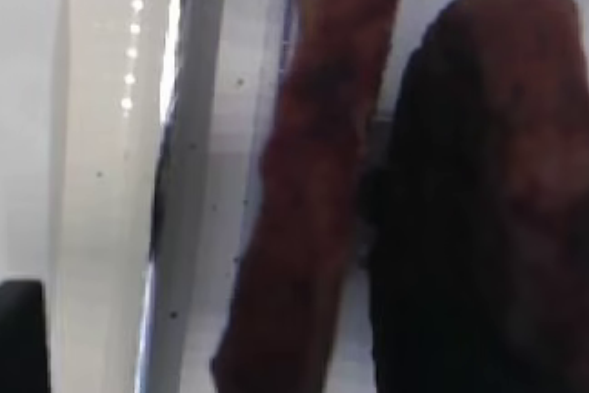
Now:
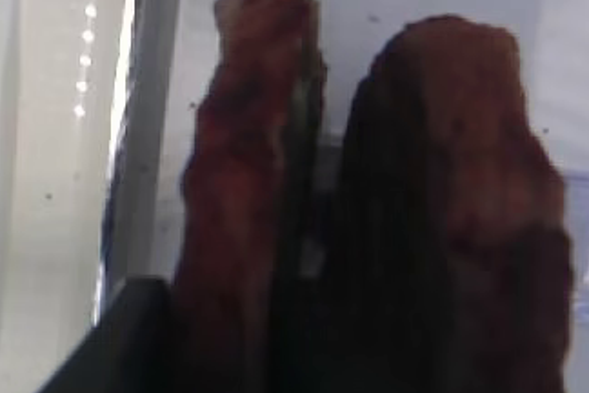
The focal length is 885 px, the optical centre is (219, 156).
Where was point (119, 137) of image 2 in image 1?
[168, 113]
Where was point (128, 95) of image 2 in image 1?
[177, 70]
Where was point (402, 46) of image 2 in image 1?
[456, 14]
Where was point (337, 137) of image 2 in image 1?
[388, 111]
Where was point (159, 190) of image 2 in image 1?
[209, 167]
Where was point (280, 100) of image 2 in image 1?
moved
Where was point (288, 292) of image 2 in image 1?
moved
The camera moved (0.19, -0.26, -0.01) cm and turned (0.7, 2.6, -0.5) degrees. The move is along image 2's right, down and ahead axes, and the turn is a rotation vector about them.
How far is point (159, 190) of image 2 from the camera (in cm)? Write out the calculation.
In image 1: (209, 167)
Lens distortion: small
With the camera's turn undone = (209, 167) rotated by (-0.7, -2.6, 0.5) degrees = (169, 178)
Parallax in y = 178 - 190 = -12 px
Pixels from centre = 178 - 156 = 22 px
Depth = (focal length * move down - pixels from centre * move ahead) / parallax = (885 * (-0.26) - 22 * (-0.01)) / (-12) = (-230.1 - (-0.22)) / (-12) = -229.88 / (-12) = 19.2 cm
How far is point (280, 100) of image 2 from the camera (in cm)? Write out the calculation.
In image 1: it moved, so can't triangulate
Depth ≈ 11.6 cm
